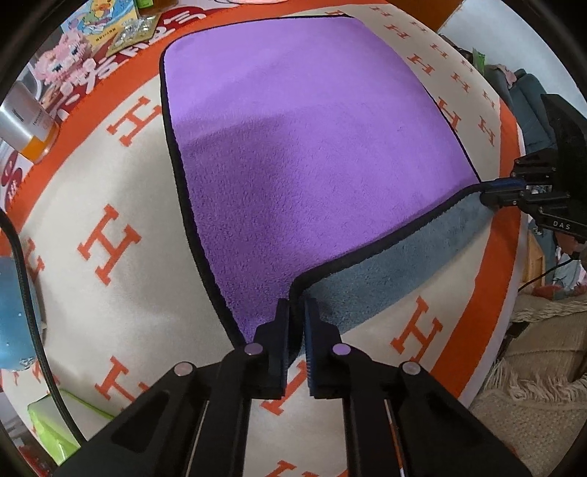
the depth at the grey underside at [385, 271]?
137mm.
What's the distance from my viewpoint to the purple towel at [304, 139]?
Roughly 151mm.
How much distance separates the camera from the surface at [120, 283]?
The camera is 120mm from the surface at [120, 283].
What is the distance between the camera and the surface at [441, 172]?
Close to 175mm.
